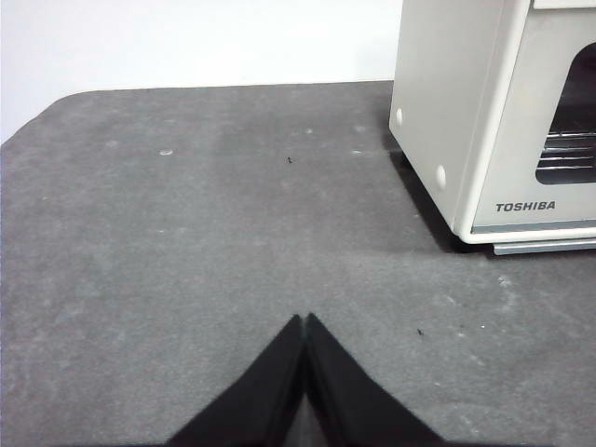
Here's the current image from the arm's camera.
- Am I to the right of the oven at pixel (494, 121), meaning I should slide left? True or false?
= False.
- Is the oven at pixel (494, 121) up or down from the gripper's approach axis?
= Up.
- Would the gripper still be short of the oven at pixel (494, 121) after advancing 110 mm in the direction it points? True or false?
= True.
